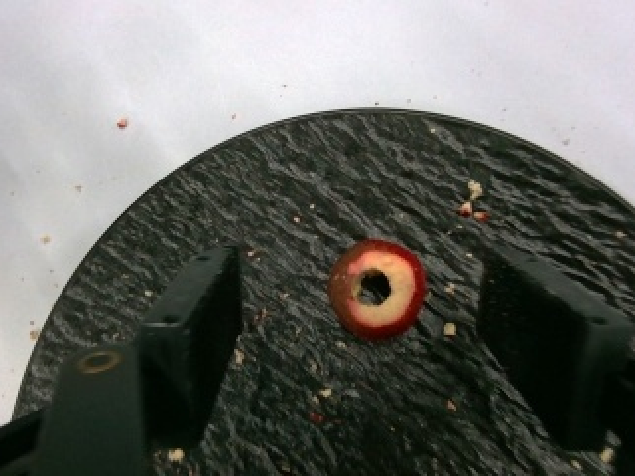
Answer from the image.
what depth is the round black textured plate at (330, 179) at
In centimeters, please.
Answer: 14.2cm.
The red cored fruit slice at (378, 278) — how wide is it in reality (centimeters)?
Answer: 2.7cm.
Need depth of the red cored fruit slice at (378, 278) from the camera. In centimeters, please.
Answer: 12.4cm.
